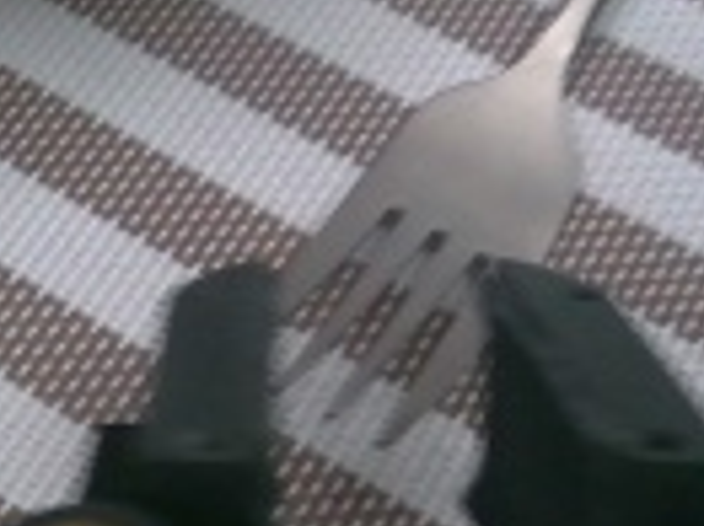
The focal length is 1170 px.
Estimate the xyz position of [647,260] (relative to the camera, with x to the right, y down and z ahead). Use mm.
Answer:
(35, 0, 144)

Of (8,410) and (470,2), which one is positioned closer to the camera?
(8,410)

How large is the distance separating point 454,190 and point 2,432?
58 millimetres

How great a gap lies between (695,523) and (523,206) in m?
0.065

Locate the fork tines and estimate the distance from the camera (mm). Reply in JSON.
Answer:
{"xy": [405, 297], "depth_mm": 125}

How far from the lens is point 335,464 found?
129mm

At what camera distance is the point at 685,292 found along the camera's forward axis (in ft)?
0.466

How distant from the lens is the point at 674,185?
0.485ft

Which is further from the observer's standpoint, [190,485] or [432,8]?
[432,8]

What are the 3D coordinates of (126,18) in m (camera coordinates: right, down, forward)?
(-0.030, -0.032, 0.153)

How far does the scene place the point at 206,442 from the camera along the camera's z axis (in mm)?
73

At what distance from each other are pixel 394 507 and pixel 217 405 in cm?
5.6

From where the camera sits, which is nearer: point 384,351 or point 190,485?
point 190,485

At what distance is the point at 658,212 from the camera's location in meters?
0.146

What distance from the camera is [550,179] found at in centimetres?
13.8

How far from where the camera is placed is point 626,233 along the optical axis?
14.4cm

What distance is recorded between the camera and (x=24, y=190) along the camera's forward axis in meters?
0.142

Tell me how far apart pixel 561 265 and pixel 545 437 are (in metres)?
0.053
